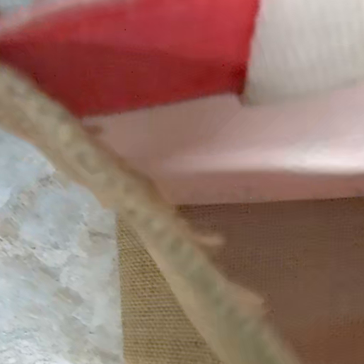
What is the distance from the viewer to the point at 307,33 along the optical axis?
0.265 feet

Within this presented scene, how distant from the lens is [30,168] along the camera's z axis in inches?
12.00

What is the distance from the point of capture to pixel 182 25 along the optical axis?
7.6 cm

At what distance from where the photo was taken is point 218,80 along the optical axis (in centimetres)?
9.2

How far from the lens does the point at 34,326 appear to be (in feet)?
0.952

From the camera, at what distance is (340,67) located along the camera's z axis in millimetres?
92

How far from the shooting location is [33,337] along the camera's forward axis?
0.289 m

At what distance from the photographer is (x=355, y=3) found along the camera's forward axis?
7.6 centimetres

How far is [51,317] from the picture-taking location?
291 millimetres
